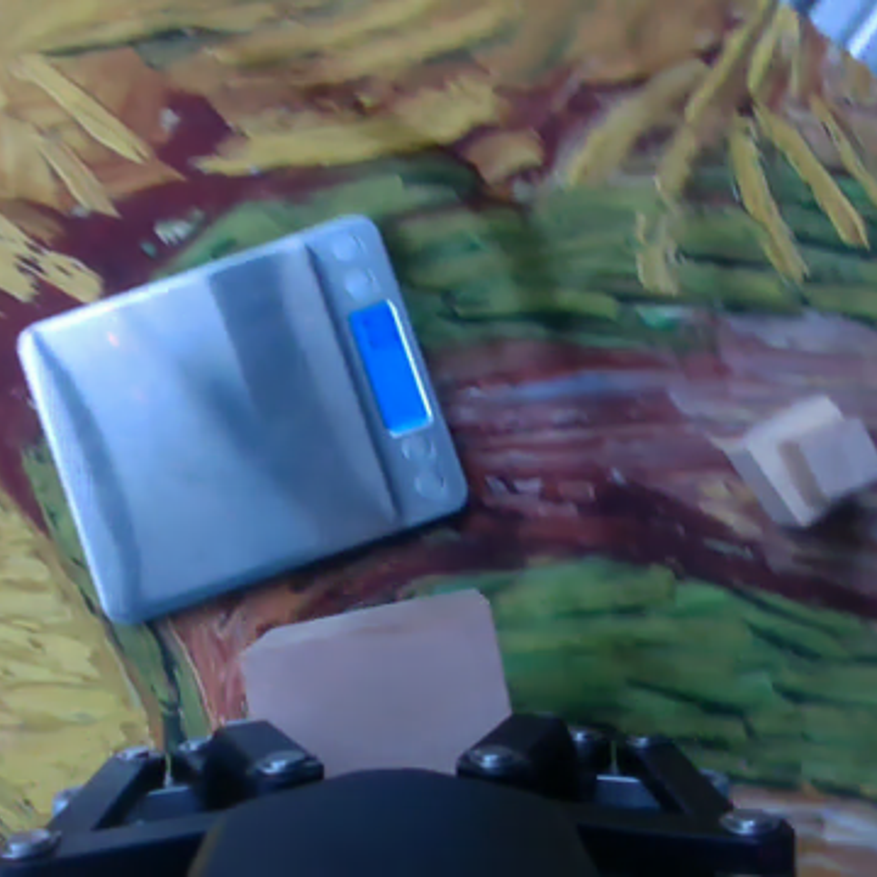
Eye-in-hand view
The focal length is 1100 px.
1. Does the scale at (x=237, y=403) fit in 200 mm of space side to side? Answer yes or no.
Yes.
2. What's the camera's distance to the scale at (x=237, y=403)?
Around 14.3 in.
